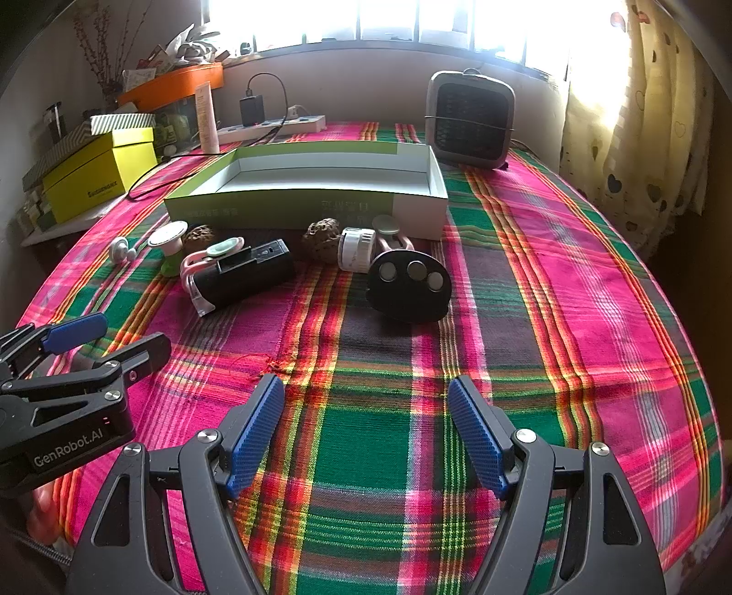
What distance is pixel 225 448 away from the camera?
0.066m

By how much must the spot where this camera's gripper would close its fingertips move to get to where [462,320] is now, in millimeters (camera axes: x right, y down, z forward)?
(54, -29, 22)

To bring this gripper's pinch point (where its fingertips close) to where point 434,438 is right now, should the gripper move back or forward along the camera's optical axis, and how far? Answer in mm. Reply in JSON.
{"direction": "back", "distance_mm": 22}

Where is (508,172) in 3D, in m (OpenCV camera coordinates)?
(0.211, -0.196, 0.339)

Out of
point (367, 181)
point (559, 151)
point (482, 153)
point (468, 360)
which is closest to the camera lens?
point (468, 360)

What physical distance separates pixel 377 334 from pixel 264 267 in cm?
7.6

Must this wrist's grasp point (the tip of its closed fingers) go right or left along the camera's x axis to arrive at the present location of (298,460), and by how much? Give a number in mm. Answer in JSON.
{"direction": "left", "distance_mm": 28}

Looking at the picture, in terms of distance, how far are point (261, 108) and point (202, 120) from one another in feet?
0.517

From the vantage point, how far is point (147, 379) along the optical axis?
0.391 feet

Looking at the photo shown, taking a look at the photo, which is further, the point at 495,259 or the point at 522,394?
the point at 495,259

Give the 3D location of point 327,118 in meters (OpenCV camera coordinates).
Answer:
(-0.092, -0.475, 0.591)

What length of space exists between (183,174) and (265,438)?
441mm

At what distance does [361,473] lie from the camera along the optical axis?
97 mm

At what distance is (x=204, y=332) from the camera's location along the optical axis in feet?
0.471

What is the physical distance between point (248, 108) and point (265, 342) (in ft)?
1.830

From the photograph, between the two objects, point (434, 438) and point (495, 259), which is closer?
point (434, 438)

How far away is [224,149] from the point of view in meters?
0.436

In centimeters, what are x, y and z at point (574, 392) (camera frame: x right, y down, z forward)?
(11.2, 4.6, 11.4)

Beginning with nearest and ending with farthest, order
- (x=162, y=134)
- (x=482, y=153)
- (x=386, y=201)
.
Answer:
(x=386, y=201)
(x=482, y=153)
(x=162, y=134)

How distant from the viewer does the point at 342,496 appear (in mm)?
91

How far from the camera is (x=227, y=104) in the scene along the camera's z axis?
21.68 inches

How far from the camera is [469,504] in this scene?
0.086 metres

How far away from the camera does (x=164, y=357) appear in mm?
125

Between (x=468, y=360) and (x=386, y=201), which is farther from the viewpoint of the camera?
(x=386, y=201)

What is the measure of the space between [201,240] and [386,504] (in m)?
0.195

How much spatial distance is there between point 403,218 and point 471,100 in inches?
9.33

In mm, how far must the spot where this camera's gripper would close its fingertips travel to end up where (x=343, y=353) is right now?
19
